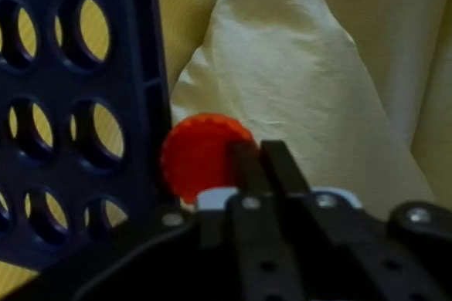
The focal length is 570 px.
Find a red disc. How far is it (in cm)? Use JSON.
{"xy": [195, 147], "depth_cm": 17.1}
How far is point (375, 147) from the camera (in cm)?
56.6
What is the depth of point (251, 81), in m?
0.52
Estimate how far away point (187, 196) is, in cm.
17.6
